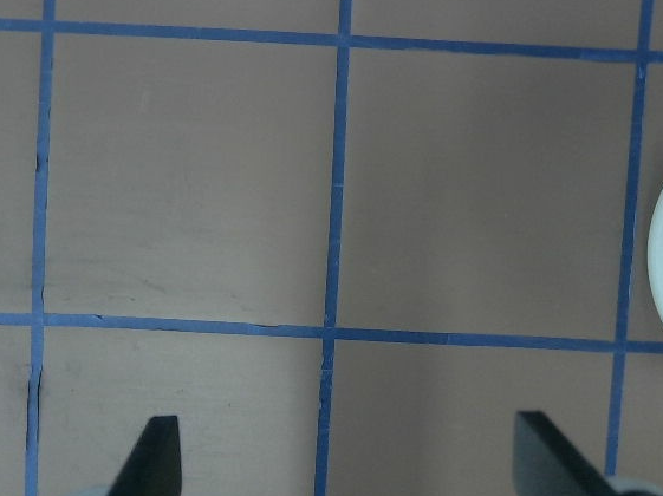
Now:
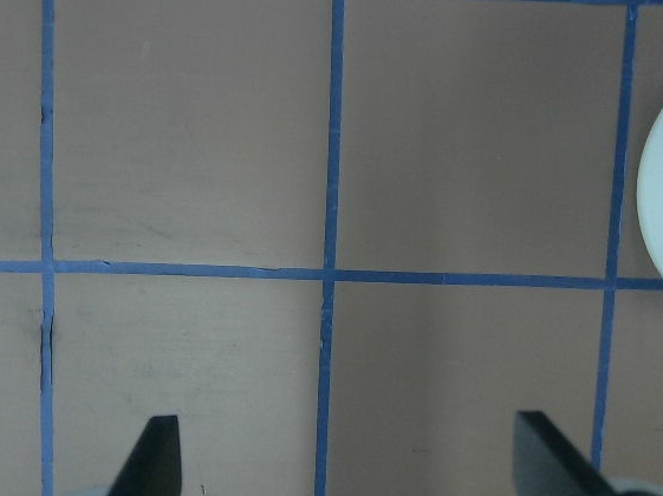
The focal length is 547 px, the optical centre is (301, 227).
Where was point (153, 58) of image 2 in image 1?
[152, 108]
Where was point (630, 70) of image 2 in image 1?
[639, 128]
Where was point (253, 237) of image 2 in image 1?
[251, 293]
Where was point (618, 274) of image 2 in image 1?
[628, 337]
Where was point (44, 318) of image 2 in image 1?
[32, 373]
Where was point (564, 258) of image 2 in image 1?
[572, 319]
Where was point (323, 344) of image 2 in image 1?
[322, 405]
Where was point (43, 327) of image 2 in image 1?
[30, 383]
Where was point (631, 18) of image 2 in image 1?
[640, 76]
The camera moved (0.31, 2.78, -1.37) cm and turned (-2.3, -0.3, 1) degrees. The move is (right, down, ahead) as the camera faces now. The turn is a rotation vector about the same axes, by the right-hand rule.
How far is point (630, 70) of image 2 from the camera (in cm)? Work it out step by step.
In image 1: (639, 128)
Lens distortion: small
Corrected for the turn = (639, 128) rotated by (2.3, 0.3, -1) degrees = (644, 99)
Shift in y = 99 − 70 = 29 px
Pixels from centre = 99 − 227 = -128 px
Depth = (focal length × move down − pixels from centre × move ahead) / shift = (547 × 2.78 − (-128) × (-1.37)) / 29 = (1520.66 − 175.36) / 29 = 1345.3 / 29 = 46.4 cm
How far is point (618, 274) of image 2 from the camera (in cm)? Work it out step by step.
In image 1: (628, 337)
Lens distortion: small
Corrected for the turn = (628, 337) rotated by (2.3, 0.3, -1) degrees = (631, 309)
Shift in y = 309 − 274 = 35 px
Pixels from centre = 309 − 227 = 82 px
Depth = (focal length × move down − pixels from centre × move ahead) / shift = (547 × 2.78 − 82 × (-1.37)) / 35 = (1520.66 − (-112.34)) / 35 = 1633 / 35 = 46.7 cm
